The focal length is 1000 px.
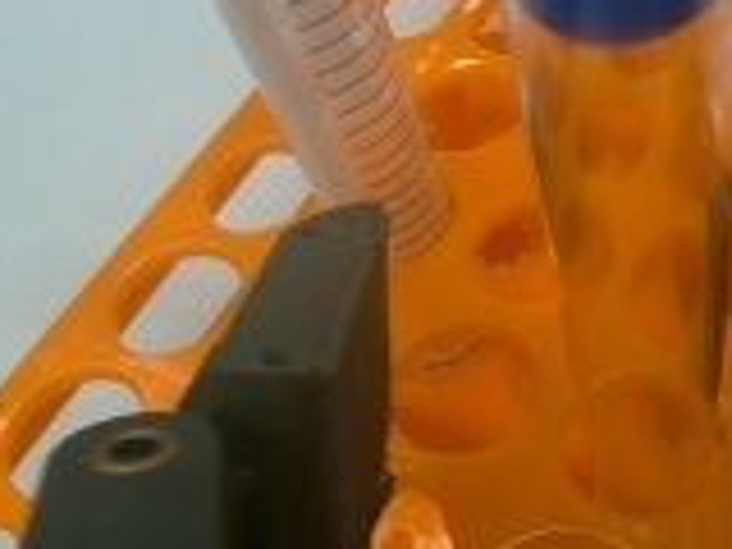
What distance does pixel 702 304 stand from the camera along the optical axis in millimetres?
72

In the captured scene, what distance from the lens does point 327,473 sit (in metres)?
0.072

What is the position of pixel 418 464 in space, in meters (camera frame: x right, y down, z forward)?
(0.006, 0.021, 0.110)

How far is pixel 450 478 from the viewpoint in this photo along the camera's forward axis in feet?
0.355

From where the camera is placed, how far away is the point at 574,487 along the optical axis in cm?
10.3

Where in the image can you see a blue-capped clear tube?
[633,89]

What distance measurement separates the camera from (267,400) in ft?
0.233

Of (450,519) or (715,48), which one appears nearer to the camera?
(715,48)

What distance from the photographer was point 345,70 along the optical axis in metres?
0.110

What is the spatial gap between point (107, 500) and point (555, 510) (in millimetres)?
52

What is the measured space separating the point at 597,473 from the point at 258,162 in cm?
7.9

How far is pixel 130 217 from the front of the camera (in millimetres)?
235

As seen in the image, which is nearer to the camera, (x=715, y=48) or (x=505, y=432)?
(x=715, y=48)

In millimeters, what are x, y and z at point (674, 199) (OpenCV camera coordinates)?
(20, -5, 61)

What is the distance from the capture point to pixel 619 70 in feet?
0.170

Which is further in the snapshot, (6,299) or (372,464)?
(6,299)

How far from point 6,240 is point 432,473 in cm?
16.3
